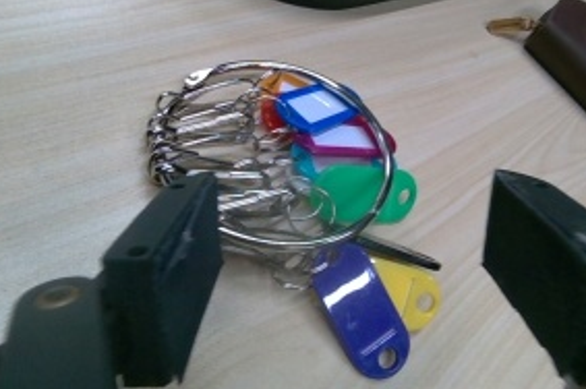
- Always grabbing the rightmost remaining item in view, which of the brown pouch or the coloured key tag at (367, 323) gets picked second?
- the coloured key tag
- If the camera faces along -z, as in OpenGL, which would have the larger z coordinate, the brown pouch or the blue tag at (311, 108)?
- the blue tag
- If a sideways scanning beam hits the coloured key tag at (367, 323) after the brown pouch, is it travelling toward the left or right?
- left
- Would a camera move just long enough to touch the brown pouch be too short to touch the coloured key tag at (367, 323)?
- no
